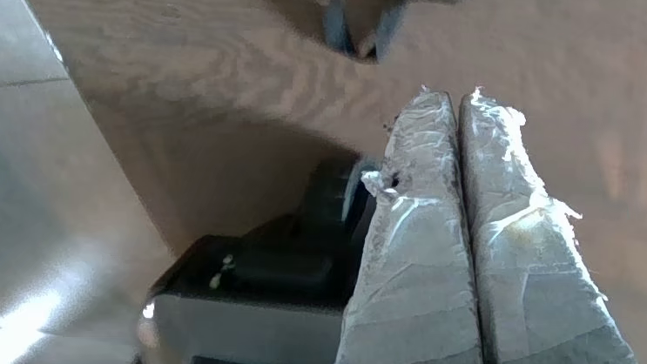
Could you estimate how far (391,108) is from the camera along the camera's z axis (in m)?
0.63

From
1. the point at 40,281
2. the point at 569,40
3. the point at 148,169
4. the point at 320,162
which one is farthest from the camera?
the point at 40,281

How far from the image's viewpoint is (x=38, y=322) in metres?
1.41

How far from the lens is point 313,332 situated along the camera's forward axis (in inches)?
19.65

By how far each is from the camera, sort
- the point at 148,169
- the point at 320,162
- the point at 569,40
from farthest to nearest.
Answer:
the point at 148,169, the point at 320,162, the point at 569,40

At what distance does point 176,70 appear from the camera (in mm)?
724

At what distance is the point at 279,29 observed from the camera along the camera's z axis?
0.63m

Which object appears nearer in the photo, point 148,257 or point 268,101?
point 268,101

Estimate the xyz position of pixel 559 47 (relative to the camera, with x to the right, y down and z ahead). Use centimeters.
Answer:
(22.8, -13.0, 51.0)

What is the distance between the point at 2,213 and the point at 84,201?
23.7cm

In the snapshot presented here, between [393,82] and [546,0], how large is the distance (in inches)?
7.35

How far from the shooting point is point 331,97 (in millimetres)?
655

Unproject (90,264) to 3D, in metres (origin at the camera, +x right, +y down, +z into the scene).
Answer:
(-0.423, 0.150, 1.126)

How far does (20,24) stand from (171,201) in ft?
1.02

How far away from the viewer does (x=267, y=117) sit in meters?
0.71

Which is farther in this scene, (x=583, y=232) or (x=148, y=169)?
(x=148, y=169)

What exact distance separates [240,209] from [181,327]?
0.31 meters

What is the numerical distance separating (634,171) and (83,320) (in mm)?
1172

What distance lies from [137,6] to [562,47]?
485 millimetres

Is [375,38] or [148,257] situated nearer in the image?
[375,38]

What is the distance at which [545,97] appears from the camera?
0.55m

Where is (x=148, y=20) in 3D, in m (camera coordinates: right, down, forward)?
(-0.204, -0.192, 0.691)

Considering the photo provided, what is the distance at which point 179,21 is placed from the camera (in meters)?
0.67
